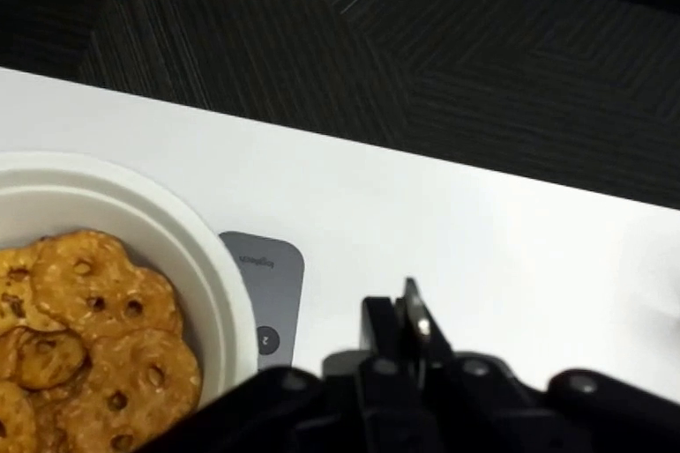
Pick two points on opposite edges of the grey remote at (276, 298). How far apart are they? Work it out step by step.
Real size ~ 5.7 cm
Edge pixels: (258, 236), (293, 352)
Size in the image = sqrt((293 - 258)**2 + (352 - 236)**2) = 121 px
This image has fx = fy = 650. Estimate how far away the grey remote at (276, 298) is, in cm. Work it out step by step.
Depth = focal length * real size / size in the image = 650 * 5.7 / 121 = 30.6 cm
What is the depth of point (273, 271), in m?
0.30
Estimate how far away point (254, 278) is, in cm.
29.6
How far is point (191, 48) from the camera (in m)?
1.25
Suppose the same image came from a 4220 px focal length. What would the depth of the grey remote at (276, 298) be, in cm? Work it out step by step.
Depth = focal length * real size / size in the image = 4220 * 5.7 / 121 = 198.8 cm
